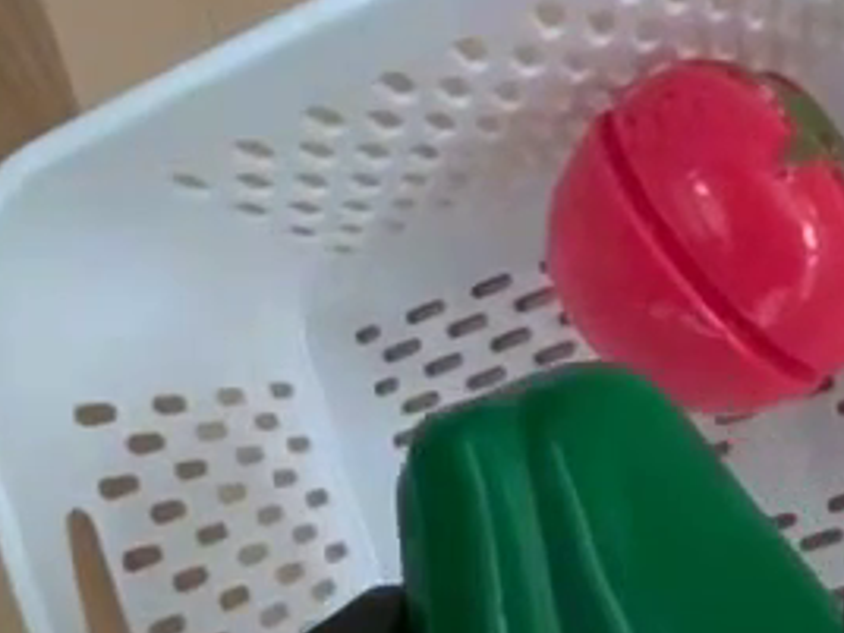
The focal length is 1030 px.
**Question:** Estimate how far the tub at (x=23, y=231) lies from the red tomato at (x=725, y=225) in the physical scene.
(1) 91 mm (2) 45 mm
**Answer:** (1) 91 mm

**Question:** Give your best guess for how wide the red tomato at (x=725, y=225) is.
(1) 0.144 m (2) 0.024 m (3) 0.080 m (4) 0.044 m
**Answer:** (4) 0.044 m

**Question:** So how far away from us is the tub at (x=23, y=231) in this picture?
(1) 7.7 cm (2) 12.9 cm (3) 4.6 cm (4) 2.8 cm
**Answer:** (2) 12.9 cm

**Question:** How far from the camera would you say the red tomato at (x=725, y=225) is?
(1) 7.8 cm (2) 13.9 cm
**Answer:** (2) 13.9 cm

